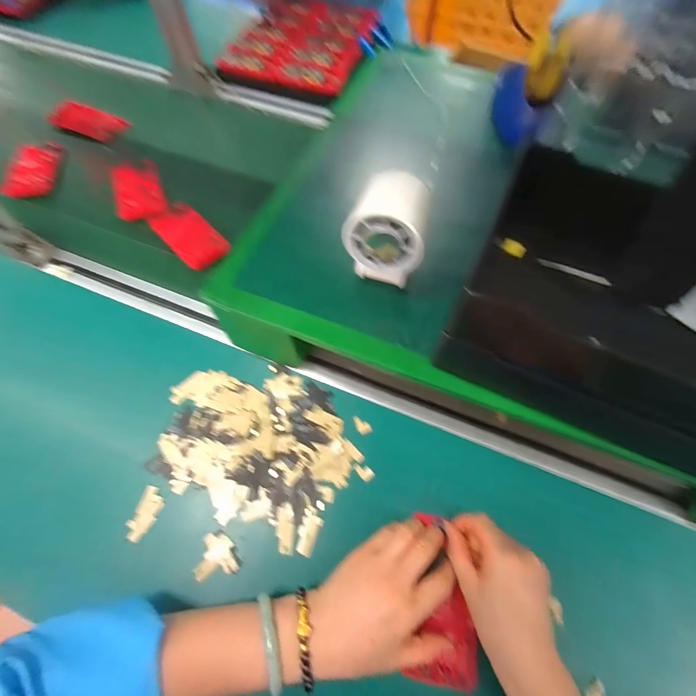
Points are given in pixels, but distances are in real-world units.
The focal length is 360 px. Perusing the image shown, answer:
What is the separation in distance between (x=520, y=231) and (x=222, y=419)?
409 mm

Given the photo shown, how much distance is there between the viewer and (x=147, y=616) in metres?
0.272

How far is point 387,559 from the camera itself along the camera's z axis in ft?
0.969

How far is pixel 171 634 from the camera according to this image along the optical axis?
268 mm

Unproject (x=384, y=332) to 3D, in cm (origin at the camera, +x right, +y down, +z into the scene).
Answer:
(3.3, -1.5, 33.0)

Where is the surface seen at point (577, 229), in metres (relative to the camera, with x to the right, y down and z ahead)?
(0.252, -0.131, 0.391)

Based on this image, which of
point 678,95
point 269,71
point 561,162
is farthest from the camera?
point 269,71

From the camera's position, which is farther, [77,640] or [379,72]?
[379,72]

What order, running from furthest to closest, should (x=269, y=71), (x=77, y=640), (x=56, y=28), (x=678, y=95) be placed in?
(x=56, y=28) > (x=269, y=71) > (x=678, y=95) > (x=77, y=640)

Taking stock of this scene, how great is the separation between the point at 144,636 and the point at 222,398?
207mm

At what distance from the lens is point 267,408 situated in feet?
1.302

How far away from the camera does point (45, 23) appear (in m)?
0.841

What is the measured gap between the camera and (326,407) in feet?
1.323

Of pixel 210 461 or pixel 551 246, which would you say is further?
pixel 551 246

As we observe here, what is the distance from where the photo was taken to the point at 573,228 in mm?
394

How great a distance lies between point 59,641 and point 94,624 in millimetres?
23

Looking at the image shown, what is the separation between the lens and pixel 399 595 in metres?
0.280

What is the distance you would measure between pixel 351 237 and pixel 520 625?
0.327 meters

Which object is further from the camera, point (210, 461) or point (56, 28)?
point (56, 28)

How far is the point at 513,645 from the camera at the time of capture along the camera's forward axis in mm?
271

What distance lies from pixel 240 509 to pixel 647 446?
35.3cm

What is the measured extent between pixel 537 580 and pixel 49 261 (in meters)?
0.657

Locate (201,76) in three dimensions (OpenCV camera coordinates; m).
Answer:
(-0.272, -0.500, 0.651)
